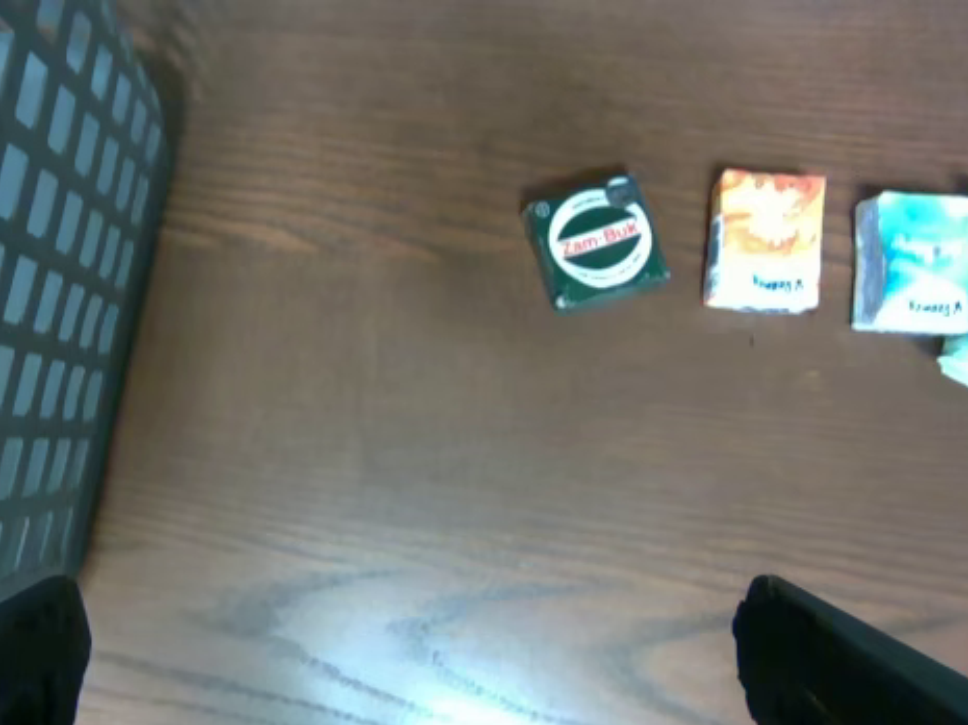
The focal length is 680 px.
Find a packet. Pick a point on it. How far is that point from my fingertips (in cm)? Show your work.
Where the fingertips would meet: pixel (397, 616), depth ~ 9.5 cm
Packet: pixel (914, 230), depth ~ 35.4 cm
Ahead = object depth - fingertip depth = 35.4 - 9.5 = 25.9 cm
Right of the fingertips ~ 27.1 cm
Down from the fingertips ~ -11.1 cm
Total distance = sqrt(ahead**2 + right**2 + down**2) = sqrt(25.9**2 + 27.1**2 + (-11.1)**2) = 39.1 cm
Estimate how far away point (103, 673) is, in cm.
38.6
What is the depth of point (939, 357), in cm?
36.7
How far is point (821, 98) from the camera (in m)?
0.401
